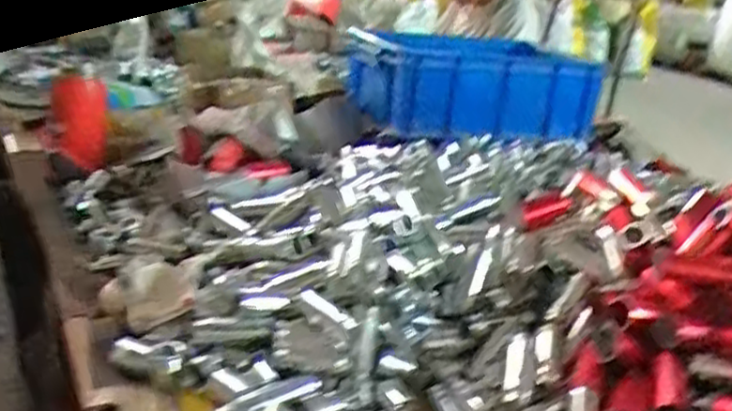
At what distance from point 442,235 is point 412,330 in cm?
11.8

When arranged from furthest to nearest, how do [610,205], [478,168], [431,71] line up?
[431,71]
[478,168]
[610,205]

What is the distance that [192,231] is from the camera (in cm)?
86.4

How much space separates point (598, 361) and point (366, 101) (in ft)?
2.115

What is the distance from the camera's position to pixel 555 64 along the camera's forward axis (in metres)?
1.156

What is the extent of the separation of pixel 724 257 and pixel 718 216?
4.4cm

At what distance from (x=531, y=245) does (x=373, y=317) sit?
19.1 cm

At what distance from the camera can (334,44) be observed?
2.333 metres

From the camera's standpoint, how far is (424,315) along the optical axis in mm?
711

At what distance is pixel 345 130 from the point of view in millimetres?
1182

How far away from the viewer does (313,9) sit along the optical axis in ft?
8.202

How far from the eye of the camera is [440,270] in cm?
71.9

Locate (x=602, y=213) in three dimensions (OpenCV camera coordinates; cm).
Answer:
(26.2, 0.9, 81.8)

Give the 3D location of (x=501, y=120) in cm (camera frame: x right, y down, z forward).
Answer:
(22.1, -13.9, 120.4)

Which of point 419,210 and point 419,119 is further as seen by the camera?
point 419,119

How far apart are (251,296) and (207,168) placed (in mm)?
278

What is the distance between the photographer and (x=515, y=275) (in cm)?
72.9

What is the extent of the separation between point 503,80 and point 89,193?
63.4 centimetres

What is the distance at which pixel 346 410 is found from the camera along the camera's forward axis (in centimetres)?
64.0

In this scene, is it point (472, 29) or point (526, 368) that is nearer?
point (526, 368)

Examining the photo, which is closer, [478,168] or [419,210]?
[419,210]

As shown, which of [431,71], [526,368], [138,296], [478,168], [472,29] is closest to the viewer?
[526,368]

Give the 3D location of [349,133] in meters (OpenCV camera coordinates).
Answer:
(-0.027, -0.116, 1.191)
